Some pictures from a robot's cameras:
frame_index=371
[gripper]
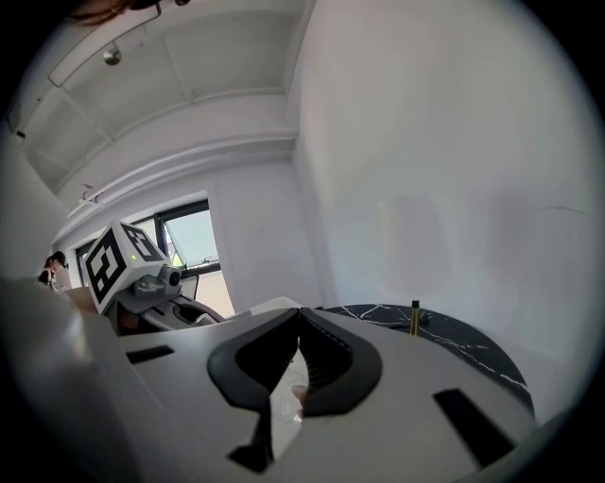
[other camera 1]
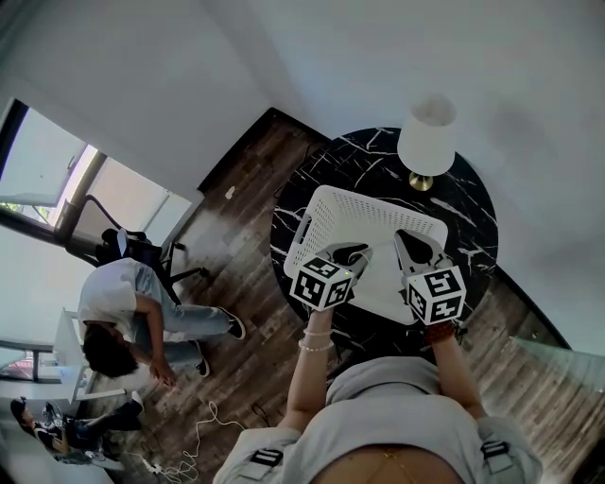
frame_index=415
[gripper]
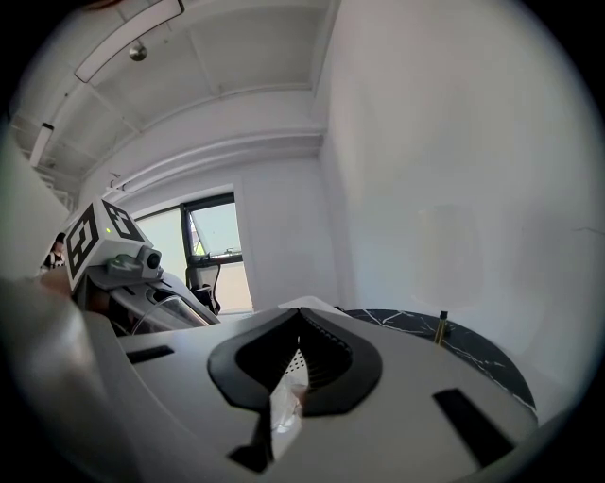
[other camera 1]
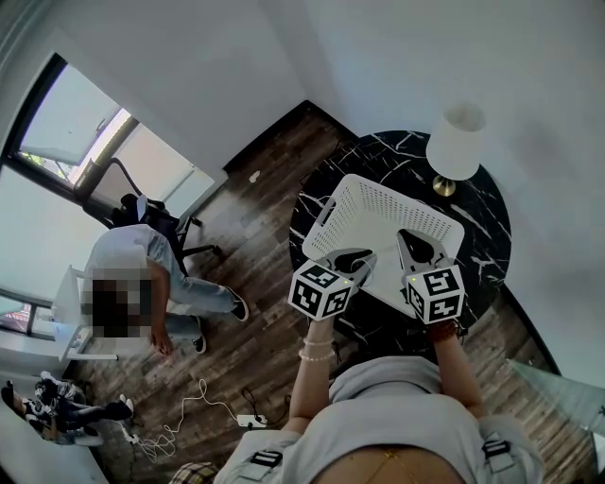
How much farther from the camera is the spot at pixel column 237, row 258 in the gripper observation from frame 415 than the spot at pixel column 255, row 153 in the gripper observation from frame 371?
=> 36.0 cm
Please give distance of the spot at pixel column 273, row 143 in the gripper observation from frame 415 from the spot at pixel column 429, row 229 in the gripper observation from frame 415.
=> roughly 146.4 cm
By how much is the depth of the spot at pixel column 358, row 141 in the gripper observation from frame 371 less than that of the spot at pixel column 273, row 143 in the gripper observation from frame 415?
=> 69.0 cm
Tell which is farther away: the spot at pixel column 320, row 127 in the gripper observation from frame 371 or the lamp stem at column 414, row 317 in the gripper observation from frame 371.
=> the spot at pixel column 320, row 127 in the gripper observation from frame 371
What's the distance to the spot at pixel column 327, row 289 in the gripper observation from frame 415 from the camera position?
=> roughly 163.9 cm
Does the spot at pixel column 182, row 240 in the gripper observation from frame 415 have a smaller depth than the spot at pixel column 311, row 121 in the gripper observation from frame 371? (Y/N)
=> N
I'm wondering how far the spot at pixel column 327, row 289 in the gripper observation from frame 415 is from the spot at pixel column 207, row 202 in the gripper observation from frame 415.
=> roughly 189.5 cm
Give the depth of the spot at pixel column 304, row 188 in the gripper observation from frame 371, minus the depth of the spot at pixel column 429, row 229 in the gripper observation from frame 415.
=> 111.1 cm
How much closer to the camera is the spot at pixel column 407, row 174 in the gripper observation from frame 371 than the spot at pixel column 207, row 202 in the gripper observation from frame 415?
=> 127.9 cm
